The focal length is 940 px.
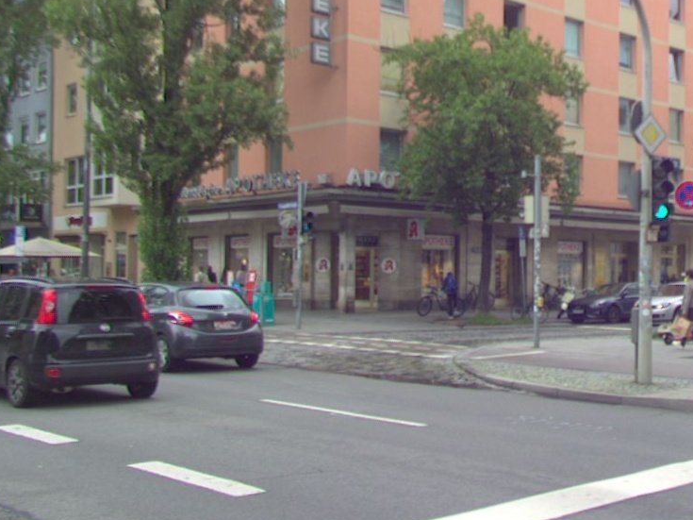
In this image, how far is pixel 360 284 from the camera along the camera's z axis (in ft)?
131

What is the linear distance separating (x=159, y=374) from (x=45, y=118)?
48.1m

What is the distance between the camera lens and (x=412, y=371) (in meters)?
16.1

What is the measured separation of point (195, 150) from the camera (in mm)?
31671

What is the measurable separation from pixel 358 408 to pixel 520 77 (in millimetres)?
18982

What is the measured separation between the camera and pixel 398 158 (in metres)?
35.5

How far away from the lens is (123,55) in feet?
104

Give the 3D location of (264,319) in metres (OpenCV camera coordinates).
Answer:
(-1.28, 0.95, 16.13)

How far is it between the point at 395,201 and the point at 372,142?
8.69ft

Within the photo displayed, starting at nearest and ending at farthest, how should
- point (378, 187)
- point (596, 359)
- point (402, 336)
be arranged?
point (596, 359) → point (402, 336) → point (378, 187)

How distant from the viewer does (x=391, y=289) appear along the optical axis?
3489cm

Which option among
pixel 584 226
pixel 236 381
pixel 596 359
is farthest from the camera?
pixel 584 226

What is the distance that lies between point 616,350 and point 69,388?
39.5ft

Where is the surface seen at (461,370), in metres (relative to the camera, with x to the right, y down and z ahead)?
(1.93, 1.80, 15.71)

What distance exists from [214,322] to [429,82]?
49.3ft

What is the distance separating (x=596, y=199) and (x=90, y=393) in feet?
108

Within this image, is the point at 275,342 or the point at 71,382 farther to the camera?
the point at 275,342

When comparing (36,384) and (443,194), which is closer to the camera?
(36,384)

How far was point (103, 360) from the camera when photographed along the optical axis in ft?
36.2

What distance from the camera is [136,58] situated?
3111 cm

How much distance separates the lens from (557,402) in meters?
12.0

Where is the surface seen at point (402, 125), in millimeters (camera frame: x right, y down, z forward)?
(2089, -4760, 34846)

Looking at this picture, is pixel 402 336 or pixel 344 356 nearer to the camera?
pixel 344 356
